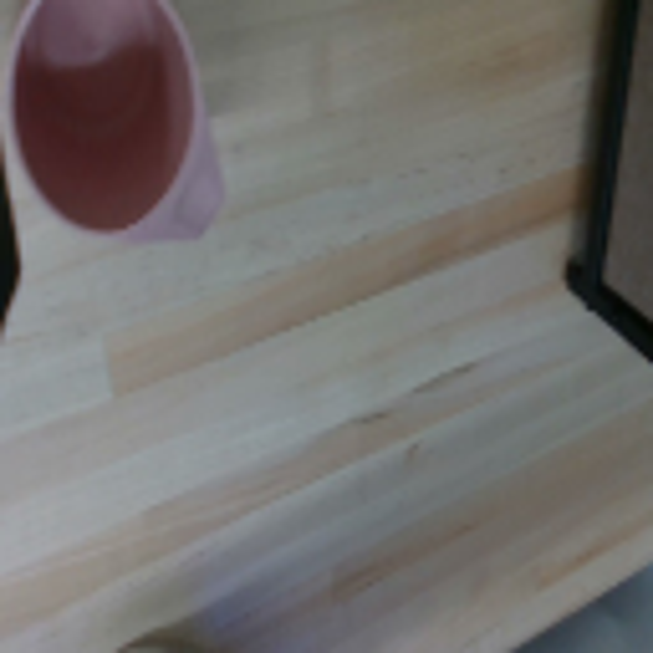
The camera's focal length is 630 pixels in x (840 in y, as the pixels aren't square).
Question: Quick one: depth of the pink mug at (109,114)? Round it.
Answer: Roughly 35 cm from the viewpoint.

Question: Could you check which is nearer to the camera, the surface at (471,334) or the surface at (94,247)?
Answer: The surface at (94,247) is the nearer one.

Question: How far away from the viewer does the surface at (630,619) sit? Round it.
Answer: Somewhere near 78 cm.

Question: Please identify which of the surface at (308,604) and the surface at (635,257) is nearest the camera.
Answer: It's the surface at (635,257).

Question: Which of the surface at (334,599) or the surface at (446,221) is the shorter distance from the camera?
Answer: The surface at (446,221), it seems.

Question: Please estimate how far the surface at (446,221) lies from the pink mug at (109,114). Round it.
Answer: approx 24 cm

